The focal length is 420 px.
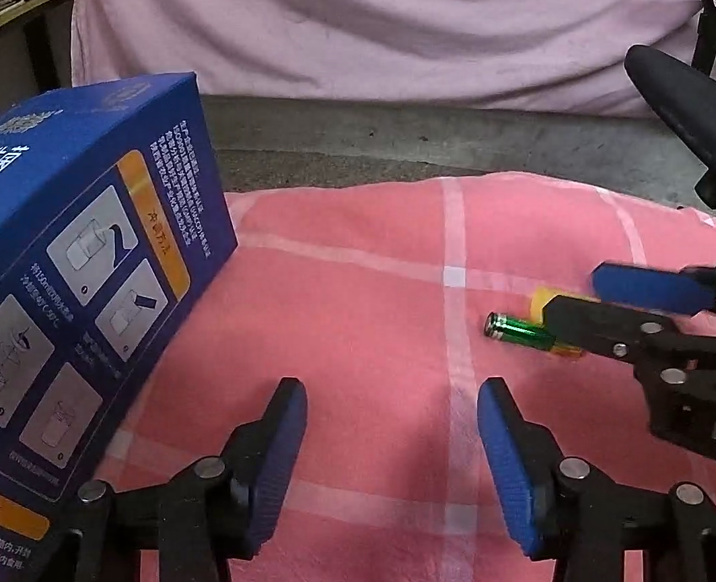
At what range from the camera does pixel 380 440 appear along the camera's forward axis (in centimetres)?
11.7

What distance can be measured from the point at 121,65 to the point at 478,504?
1028 millimetres

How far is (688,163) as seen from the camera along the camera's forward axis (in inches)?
35.44

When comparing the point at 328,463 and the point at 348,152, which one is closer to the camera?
the point at 328,463

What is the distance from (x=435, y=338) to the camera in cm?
14.5

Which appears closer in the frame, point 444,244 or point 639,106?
point 444,244

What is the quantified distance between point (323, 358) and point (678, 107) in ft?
2.140

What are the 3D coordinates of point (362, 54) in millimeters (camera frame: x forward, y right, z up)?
(763, 2, 493)

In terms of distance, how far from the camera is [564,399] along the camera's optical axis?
0.426 feet

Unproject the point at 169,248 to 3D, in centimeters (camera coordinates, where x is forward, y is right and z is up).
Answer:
(11.5, -5.7, 1.3)

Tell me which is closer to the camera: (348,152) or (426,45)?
(426,45)

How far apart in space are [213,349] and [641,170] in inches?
49.55

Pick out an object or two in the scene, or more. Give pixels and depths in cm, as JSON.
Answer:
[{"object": "pink checked cloth", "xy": [359, 301], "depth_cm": 15.4}]

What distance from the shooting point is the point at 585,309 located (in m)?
0.130

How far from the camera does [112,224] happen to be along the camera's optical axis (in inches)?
3.53

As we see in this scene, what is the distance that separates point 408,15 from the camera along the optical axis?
2.269 feet

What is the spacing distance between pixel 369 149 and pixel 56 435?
1062mm

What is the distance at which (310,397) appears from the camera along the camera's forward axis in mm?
125
